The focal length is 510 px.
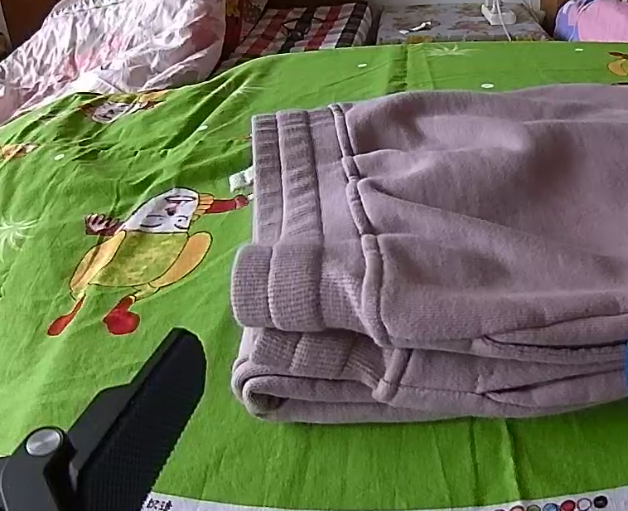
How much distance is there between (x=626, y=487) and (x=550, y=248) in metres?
0.104

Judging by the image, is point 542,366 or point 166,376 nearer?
point 166,376

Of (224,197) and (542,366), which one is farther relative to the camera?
(224,197)

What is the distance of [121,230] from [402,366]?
24.8 cm

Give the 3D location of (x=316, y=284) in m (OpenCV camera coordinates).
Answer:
(0.001, 0.010, 0.184)

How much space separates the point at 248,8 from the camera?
4.835 ft

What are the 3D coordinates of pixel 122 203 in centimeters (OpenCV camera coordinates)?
(-15.0, -3.6, 37.9)

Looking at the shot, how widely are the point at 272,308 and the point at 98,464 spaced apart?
11.4 cm

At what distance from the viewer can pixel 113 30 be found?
120.6 cm

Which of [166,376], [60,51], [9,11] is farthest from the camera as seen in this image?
[9,11]

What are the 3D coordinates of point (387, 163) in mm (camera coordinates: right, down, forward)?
(37, -47, 259)

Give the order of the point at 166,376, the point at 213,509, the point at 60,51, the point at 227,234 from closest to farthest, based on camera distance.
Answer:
the point at 166,376, the point at 213,509, the point at 227,234, the point at 60,51

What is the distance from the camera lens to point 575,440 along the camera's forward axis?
175 mm

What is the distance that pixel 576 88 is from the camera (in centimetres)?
32.6

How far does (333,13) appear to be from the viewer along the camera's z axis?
148.0 centimetres

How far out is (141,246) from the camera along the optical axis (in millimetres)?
335

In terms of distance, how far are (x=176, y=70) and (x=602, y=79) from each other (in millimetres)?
836

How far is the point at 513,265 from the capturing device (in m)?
0.193

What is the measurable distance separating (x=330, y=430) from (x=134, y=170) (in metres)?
0.305

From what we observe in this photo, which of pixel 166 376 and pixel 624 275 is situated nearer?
pixel 166 376

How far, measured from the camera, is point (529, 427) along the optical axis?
0.185 metres

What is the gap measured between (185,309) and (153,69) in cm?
91.9

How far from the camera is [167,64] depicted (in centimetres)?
105.3
